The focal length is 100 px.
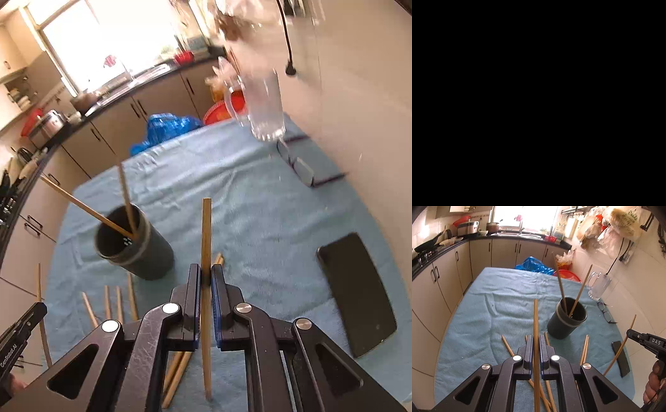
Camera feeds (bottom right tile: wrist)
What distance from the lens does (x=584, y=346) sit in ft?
0.95

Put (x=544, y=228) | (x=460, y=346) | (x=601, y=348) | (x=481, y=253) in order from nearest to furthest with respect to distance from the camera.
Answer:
(x=460, y=346), (x=601, y=348), (x=481, y=253), (x=544, y=228)

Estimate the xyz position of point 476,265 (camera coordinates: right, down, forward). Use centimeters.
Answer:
(-94.7, -67.6, 123.6)

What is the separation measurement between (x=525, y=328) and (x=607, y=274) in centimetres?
74.0

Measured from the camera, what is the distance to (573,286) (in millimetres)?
539

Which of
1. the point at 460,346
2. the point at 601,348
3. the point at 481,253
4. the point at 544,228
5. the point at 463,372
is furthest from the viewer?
the point at 544,228

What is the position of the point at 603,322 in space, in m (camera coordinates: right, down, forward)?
(0.303, 0.060, 0.404)

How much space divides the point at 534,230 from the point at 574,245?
84.2 centimetres

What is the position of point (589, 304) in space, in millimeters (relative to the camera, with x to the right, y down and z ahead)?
(249, -25, 463)

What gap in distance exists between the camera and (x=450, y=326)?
0.692 feet

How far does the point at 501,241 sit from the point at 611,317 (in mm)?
1420

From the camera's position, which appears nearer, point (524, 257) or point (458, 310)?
point (458, 310)

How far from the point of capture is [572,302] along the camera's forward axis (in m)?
0.27

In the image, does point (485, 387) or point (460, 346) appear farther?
point (460, 346)

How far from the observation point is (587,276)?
253 mm

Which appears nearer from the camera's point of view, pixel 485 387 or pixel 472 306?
pixel 485 387

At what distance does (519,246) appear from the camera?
3.752ft

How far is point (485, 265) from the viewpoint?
1262 mm

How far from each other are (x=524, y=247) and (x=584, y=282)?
1.22 m

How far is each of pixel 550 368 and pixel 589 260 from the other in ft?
3.46

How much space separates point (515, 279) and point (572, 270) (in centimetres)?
95.3

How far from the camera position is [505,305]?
1.067ft

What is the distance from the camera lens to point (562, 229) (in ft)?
4.19
